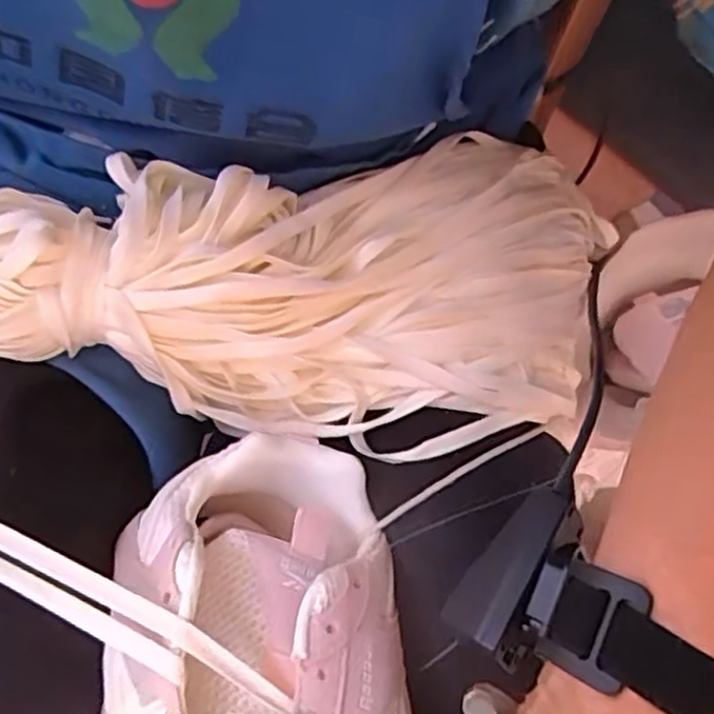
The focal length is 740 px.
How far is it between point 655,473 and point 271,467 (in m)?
0.17

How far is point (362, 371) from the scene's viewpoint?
364mm

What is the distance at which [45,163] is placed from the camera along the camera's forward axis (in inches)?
14.03

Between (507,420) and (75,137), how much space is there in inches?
10.03

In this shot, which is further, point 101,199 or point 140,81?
point 101,199

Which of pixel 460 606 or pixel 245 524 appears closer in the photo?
pixel 460 606

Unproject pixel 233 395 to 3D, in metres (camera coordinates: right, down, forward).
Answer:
(-0.061, 0.019, 0.362)

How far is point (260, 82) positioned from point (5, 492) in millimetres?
202

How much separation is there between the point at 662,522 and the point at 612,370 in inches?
10.30

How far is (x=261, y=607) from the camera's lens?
302mm

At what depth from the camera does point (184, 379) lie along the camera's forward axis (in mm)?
349

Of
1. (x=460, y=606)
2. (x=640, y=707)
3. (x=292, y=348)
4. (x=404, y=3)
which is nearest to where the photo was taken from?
(x=640, y=707)

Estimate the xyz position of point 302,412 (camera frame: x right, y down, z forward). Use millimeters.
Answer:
(-28, 28, 374)

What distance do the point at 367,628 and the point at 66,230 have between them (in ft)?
0.67

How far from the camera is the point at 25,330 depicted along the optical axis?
307 millimetres

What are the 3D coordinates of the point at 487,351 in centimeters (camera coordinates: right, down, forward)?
(6.2, -0.3, 36.6)

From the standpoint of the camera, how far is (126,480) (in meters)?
0.35

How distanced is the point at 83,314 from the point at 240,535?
0.12 meters

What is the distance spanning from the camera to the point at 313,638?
11.34 inches

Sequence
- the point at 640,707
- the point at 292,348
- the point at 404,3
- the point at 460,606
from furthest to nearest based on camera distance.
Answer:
1. the point at 292,348
2. the point at 460,606
3. the point at 404,3
4. the point at 640,707

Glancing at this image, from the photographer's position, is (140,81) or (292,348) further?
(292,348)

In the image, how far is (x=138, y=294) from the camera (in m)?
0.31

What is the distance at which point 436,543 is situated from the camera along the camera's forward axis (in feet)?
1.13
